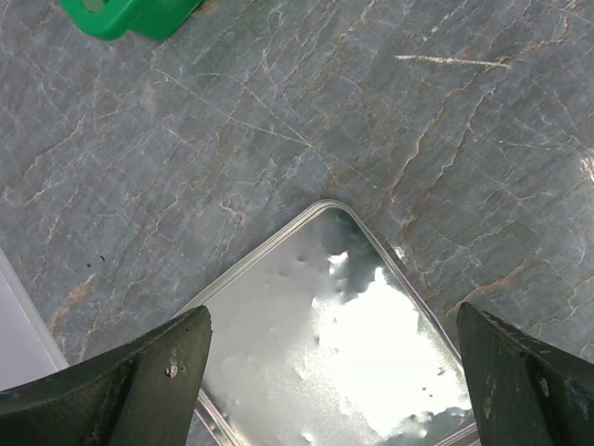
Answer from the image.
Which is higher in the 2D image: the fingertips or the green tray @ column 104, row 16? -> the green tray @ column 104, row 16
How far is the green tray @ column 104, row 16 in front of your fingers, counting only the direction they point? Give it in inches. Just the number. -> 7.0
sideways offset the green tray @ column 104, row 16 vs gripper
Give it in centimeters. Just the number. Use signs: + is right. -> -12.9
